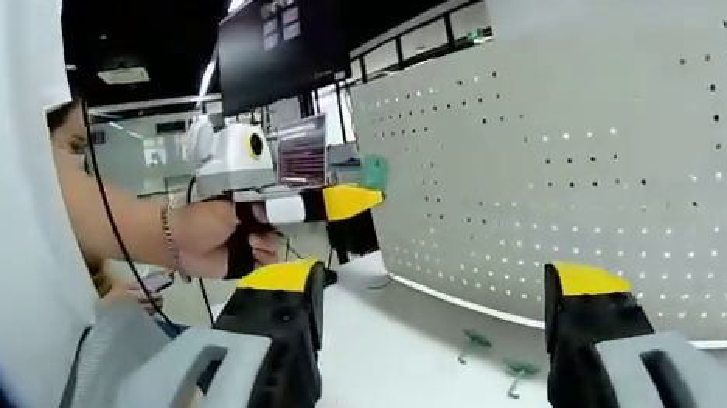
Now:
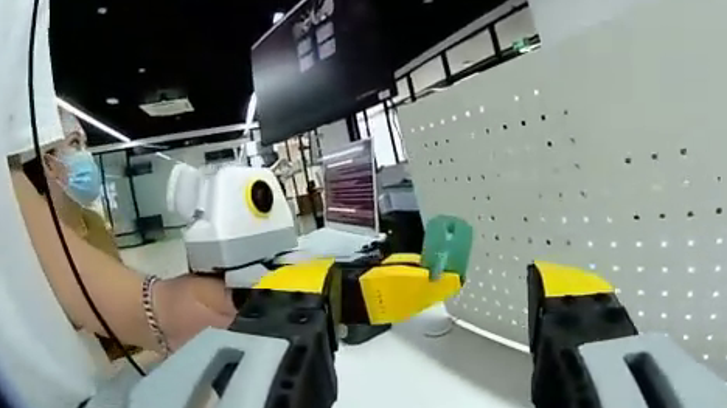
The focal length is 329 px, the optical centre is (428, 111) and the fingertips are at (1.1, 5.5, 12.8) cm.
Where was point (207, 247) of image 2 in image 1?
[218, 178]
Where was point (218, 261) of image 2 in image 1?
[226, 186]
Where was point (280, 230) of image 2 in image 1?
[267, 169]
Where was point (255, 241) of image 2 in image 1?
[252, 174]
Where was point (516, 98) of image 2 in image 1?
[467, 86]
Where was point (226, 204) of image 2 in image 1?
[233, 146]
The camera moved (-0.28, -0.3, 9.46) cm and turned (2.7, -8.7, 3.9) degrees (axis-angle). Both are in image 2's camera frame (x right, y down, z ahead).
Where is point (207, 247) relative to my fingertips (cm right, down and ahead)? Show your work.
Match in image 1: (218, 178)
Lens distortion: too large to triangulate
Estimated depth ≈ 15.2 cm
Right of the camera ≈ -13.2 cm
Down from the camera ≈ 8.2 cm
From the fingertips = (right, down, depth) − fingertips = (-13.2, 8.2, 15.2) − (1.1, 5.5, 12.8) = (-14.3, 2.7, 2.4) cm
Between the fingers? no
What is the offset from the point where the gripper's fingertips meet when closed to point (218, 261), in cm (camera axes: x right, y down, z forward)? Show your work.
Match in image 1: (226, 186)
Lens distortion: too large to triangulate
Estimated depth ≈ 14.9 cm
Right of the camera ≈ -12.3 cm
Down from the camera ≈ 8.8 cm
From the fingertips = (right, down, depth) − fingertips = (-12.3, 8.8, 14.9) − (1.1, 5.5, 12.8) = (-13.4, 3.3, 2.1) cm
Between the fingers? no
